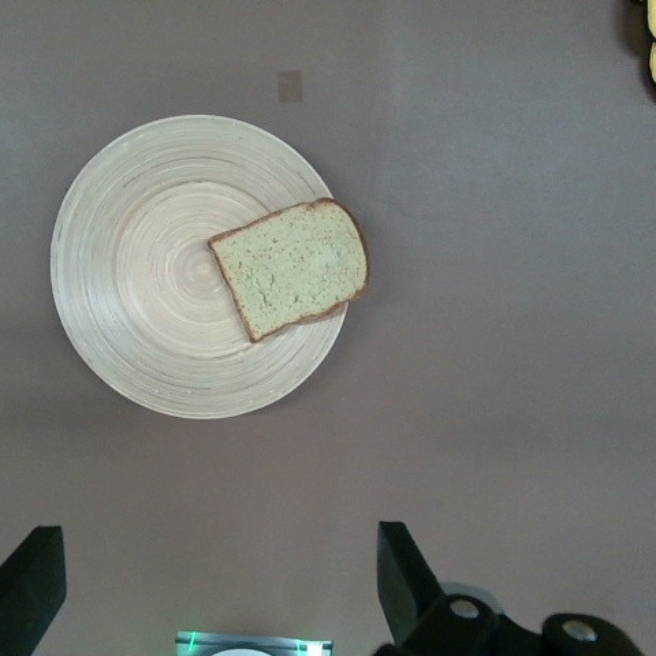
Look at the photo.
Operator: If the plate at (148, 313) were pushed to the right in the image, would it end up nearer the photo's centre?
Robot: yes
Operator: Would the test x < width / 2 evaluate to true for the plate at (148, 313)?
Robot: yes
